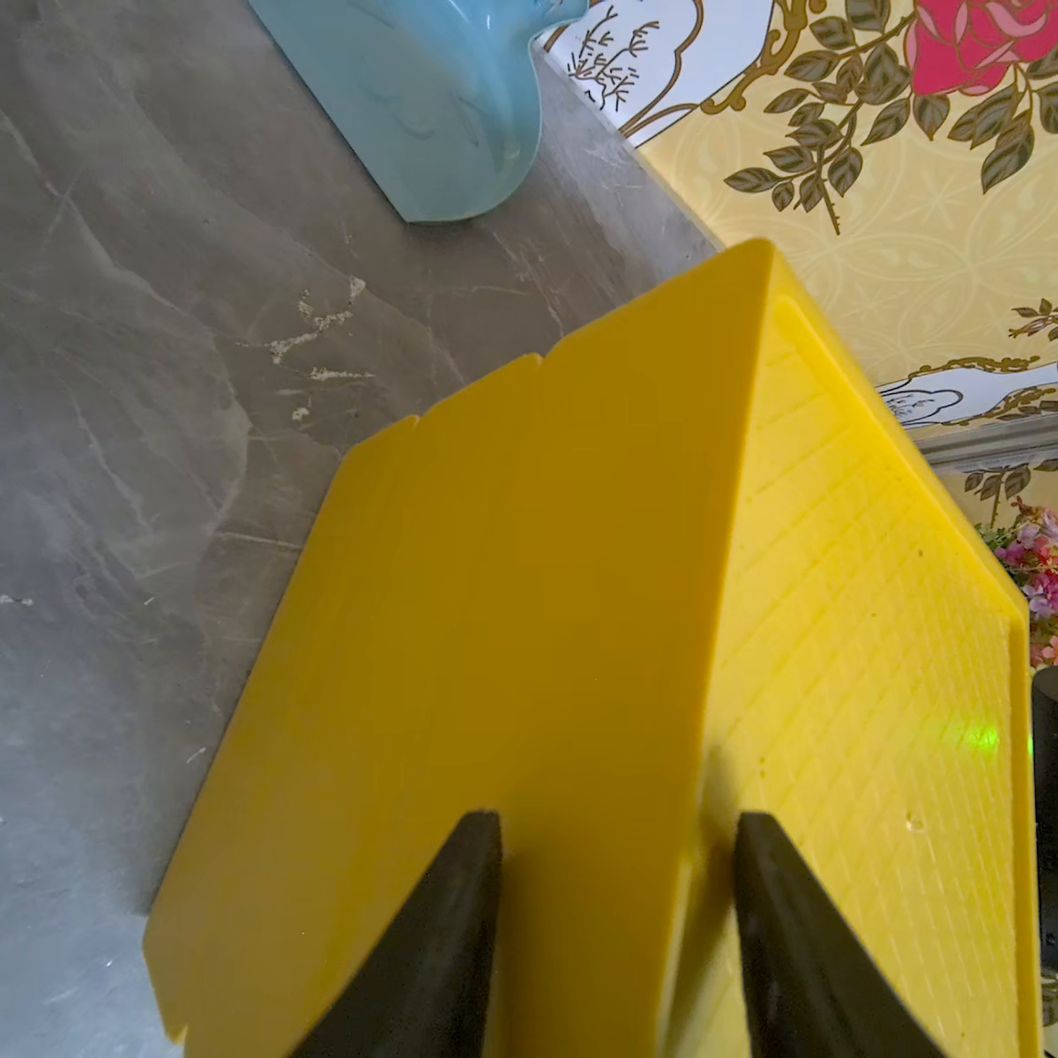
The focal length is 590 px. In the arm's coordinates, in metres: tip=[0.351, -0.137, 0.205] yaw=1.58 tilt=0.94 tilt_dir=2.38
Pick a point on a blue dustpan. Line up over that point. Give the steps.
Blue dustpan: at (415, 71)
Where the gripper would land: (604, 848)
Offset right in the image ≈ 0.050 m (measured parallel to the ground, though from here the point appears left of the landing spot)
Offset up in the image ≈ 0.301 m
Image right, in the arm's axes = (cos(yaw), sin(yaw)) = (cos(1.58), sin(1.58)) = (-0.009, 1.000)
Image up, in the arm's axes = (-sin(yaw), cos(yaw)) = (-1.000, -0.009)
Move = offset right × image right + offset up × image up = 0.050 × (-0.009, 1.000) + 0.301 × (-1.000, -0.009) = (-0.301, 0.047) m
Target = tip + move = (0.351, -0.137) + (-0.301, 0.047) = (0.050, -0.090) m
Distance to move = √((-0.301)² + 0.047²) = 0.305 m
Lined up before moving (within 0.02 m)? 0.305 ≥ 0.02, so no
